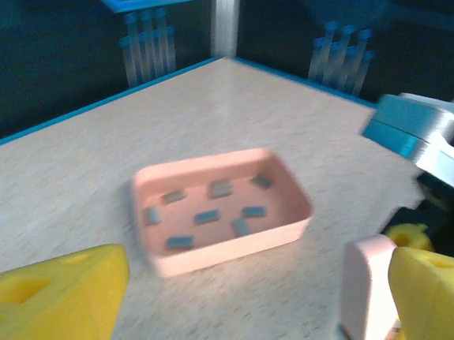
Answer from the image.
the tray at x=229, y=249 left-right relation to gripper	Left
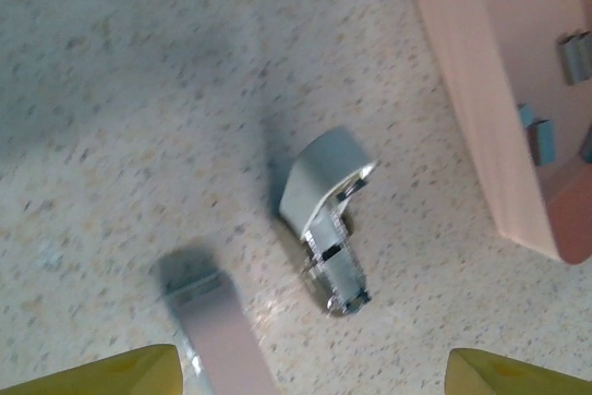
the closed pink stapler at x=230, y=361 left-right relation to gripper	Left
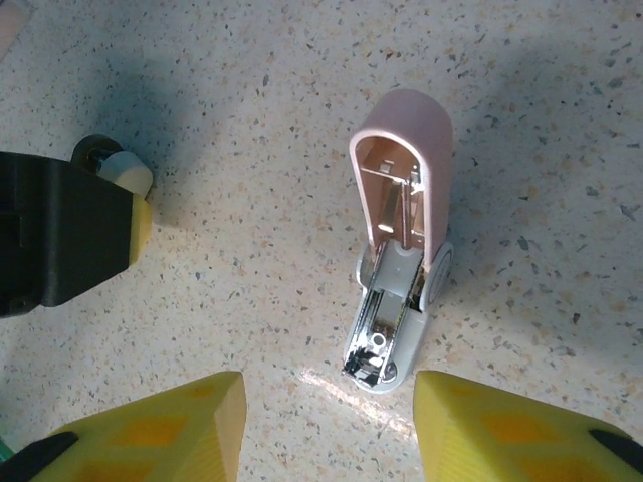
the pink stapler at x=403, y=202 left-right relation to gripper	Right
